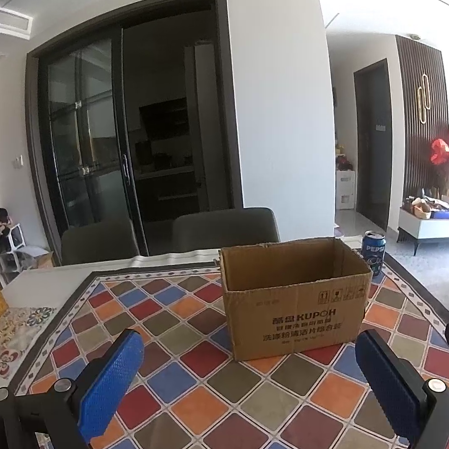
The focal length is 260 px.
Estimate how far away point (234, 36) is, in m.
1.082
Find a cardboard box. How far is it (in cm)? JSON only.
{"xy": [299, 295], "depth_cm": 35.9}
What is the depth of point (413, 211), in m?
2.093
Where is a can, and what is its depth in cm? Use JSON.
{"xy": [372, 242], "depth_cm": 57.8}
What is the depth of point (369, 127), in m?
2.961
